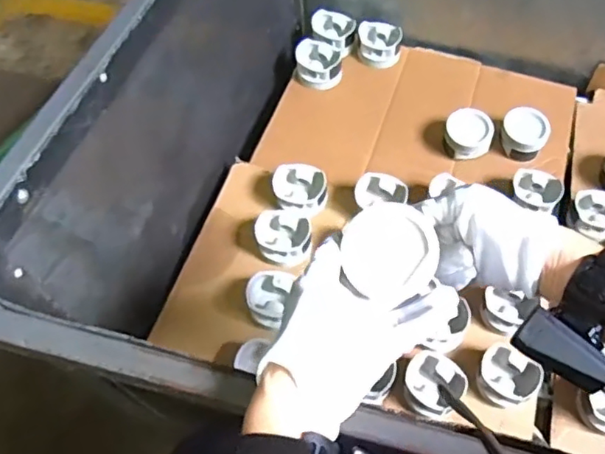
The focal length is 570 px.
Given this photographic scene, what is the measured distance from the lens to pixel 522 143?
0.865 metres

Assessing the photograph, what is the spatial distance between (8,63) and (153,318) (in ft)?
3.360

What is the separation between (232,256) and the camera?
858 mm

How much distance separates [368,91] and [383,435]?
2.312 ft

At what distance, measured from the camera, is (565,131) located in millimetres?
903

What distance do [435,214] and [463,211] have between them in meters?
0.027

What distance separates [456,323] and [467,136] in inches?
11.71

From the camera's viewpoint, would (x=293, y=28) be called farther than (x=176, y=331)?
Yes

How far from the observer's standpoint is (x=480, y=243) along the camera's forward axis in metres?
0.429

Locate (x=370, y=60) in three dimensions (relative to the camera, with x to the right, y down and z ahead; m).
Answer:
(0.119, -0.291, 0.987)

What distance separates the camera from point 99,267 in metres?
0.678

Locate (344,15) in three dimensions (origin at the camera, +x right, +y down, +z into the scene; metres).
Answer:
(0.076, -0.376, 1.012)

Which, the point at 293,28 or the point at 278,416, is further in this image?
the point at 293,28

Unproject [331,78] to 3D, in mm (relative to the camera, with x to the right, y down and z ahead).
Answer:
(51, -251, 969)

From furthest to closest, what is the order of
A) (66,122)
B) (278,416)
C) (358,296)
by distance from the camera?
(66,122)
(358,296)
(278,416)

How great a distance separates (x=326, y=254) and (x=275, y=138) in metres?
0.532

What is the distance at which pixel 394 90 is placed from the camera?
988 mm

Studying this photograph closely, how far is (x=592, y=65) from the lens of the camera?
3.056 feet

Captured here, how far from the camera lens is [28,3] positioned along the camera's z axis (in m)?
1.585

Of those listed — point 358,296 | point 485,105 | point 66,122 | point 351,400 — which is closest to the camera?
point 351,400

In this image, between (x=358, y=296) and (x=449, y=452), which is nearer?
(x=449, y=452)

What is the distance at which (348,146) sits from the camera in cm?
94.1

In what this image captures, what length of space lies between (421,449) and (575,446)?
1.356ft
